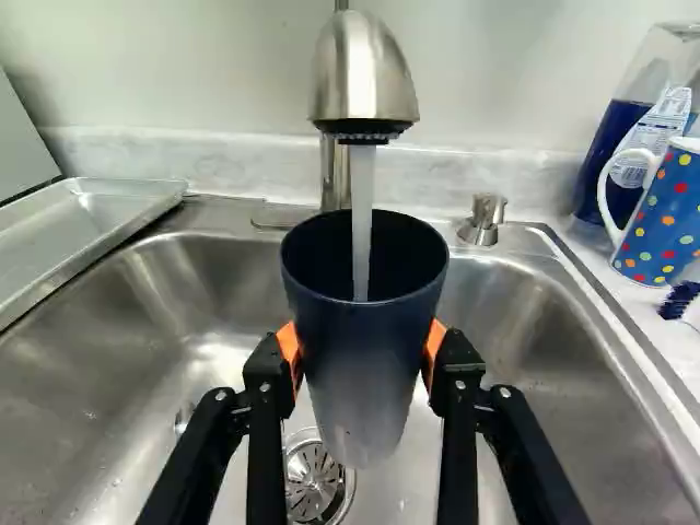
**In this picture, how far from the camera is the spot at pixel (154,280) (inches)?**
Its depth is about 13.8 inches.

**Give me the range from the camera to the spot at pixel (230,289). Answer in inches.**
Close to 15.6 inches.

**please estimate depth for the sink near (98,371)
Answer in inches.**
Its depth is about 11.5 inches.

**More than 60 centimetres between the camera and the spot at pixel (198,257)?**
No.

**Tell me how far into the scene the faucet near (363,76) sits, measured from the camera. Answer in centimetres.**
10.5 centimetres.

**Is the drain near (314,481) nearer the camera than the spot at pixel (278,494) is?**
No.

